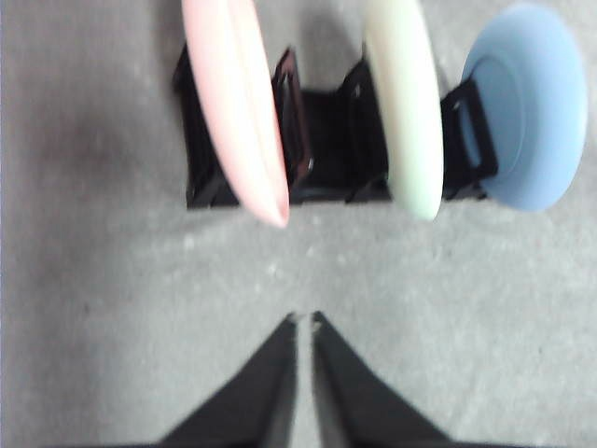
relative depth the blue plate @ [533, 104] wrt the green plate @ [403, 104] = 87 mm
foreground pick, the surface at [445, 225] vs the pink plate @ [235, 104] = the pink plate @ [235, 104]
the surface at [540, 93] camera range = 366 mm
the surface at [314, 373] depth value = 111 mm
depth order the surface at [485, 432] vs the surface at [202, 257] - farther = the surface at [485, 432]
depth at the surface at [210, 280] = 342 mm
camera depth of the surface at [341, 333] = 383 mm
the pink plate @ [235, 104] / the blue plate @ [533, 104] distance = 290 mm
